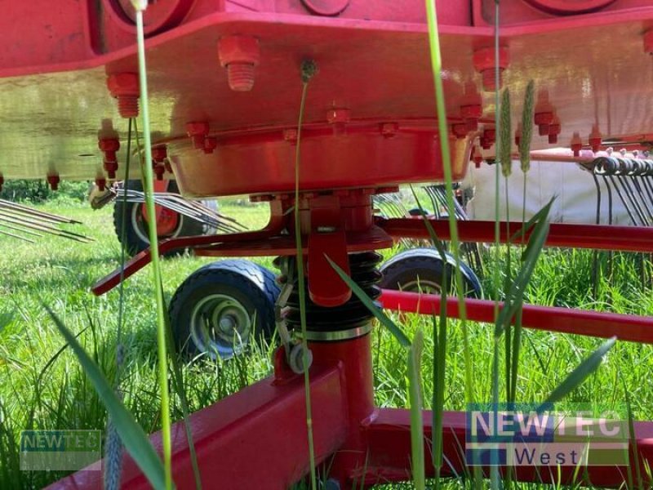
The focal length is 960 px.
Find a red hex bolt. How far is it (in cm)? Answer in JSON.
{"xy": [239, 60], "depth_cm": 125.1}
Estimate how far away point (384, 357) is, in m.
2.966
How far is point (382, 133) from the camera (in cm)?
184.2
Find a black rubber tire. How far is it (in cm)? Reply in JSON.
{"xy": [232, 287], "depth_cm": 356.0}
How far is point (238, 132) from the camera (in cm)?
187.5
